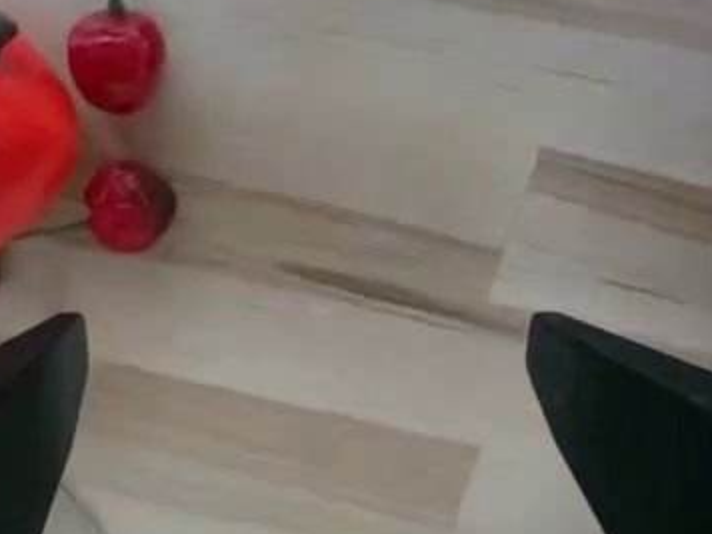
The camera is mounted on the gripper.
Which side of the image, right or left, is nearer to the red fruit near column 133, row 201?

left

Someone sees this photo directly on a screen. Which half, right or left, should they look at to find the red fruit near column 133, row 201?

left

